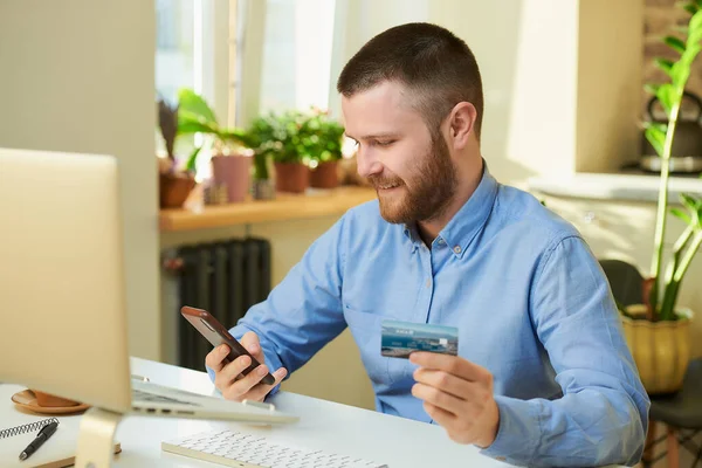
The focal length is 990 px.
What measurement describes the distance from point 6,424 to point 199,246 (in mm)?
1675

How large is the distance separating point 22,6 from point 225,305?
1.20m

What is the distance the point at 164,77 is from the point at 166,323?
92cm

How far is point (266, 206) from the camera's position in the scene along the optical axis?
134 inches

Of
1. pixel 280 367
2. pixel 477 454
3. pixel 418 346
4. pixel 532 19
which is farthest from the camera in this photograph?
pixel 532 19

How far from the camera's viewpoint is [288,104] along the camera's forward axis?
4.05 metres

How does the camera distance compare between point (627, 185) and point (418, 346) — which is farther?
point (627, 185)

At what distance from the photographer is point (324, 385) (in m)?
3.75

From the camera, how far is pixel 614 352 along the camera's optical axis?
145 cm

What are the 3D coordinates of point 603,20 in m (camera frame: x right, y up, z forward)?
(0.98, 0.83, 3.82)

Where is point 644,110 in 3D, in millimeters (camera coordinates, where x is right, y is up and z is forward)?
(1224, 516, 4117)

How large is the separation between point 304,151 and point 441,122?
6.53ft

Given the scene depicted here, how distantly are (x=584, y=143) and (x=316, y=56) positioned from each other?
1163 mm

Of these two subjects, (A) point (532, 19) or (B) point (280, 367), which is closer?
(B) point (280, 367)

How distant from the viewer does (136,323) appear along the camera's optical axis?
117 inches

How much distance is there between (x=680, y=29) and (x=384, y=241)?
1953 mm

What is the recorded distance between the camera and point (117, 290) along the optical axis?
3.53 feet

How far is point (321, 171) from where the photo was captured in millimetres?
3844

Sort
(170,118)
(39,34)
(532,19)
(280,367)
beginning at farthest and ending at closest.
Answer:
1. (532,19)
2. (170,118)
3. (39,34)
4. (280,367)

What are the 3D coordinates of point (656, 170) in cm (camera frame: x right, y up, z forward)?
(113, 24, 365)

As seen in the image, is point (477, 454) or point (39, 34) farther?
point (39, 34)

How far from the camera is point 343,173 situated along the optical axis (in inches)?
161

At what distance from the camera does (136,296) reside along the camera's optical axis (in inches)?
117
